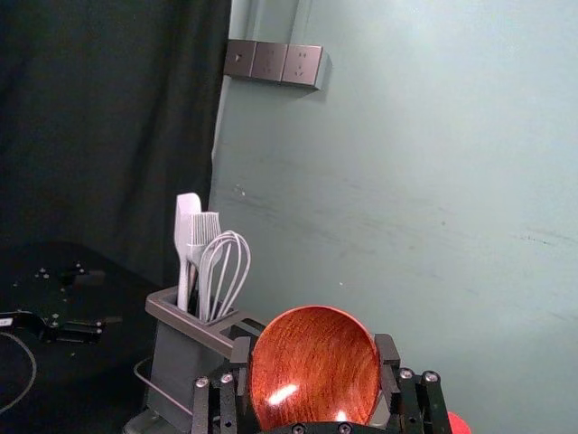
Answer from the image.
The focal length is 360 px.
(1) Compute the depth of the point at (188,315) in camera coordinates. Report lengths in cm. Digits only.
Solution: 32.5
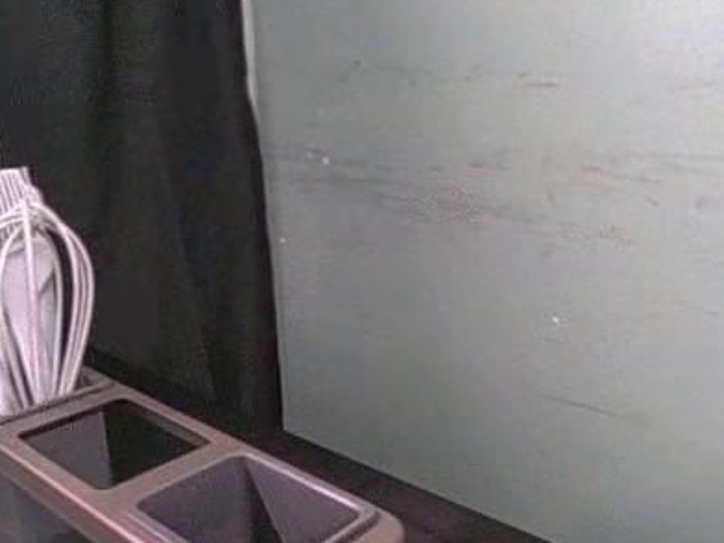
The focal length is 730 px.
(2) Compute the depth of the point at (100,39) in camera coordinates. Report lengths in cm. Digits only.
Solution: 87.5
